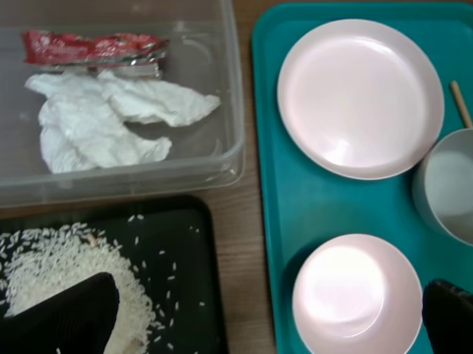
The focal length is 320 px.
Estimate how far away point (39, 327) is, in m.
0.064
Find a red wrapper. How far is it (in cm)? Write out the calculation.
Position in the image: (64, 48)
Endpoints: (24, 47), (164, 51)
Size in the image = sqrt((164 - 24)^2 + (51 - 47)^2) = 140 px
True size: about 12.6 cm
Depth = focal length * true size / size in the image = 320 * 12.6 / 140 = 28.8 cm
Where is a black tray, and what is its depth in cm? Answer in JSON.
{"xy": [173, 230], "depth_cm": 32.3}
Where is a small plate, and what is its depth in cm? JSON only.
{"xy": [362, 94], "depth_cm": 37.0}
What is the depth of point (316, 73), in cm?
36.8
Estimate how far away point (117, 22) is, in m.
0.354
